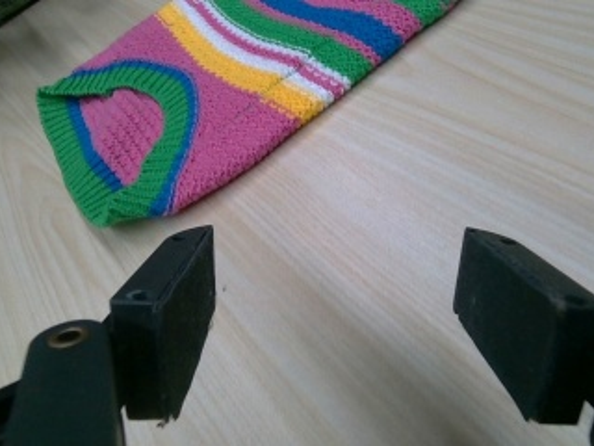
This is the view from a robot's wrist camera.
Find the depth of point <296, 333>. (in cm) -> 14 cm.
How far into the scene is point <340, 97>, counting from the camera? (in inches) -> 7 in.
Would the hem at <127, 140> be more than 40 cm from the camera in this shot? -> No.
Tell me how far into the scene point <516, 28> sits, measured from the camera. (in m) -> 0.18 m.
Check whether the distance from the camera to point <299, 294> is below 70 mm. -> No.
